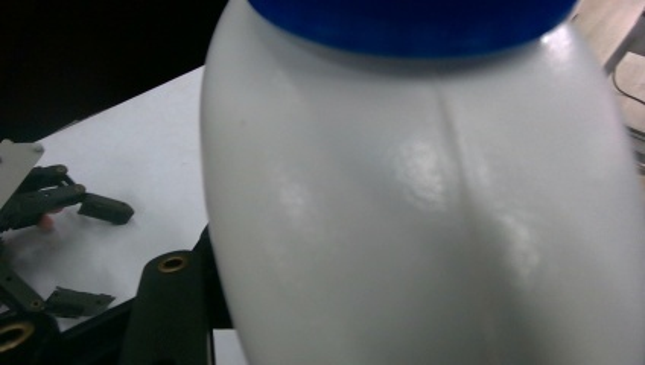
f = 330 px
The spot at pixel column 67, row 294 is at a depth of 9 in.
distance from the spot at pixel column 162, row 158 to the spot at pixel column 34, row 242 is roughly 5 in
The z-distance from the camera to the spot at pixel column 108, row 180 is 14 in.
